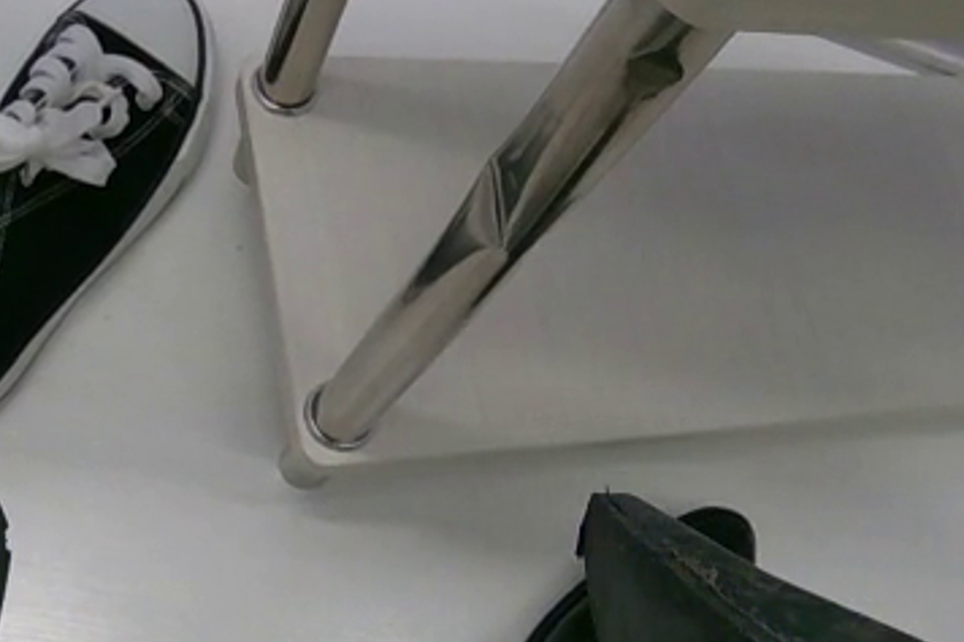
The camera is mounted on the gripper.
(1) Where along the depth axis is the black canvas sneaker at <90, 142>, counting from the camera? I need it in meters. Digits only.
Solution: 0.453
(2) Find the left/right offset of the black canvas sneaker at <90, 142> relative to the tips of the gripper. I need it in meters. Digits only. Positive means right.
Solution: -0.098
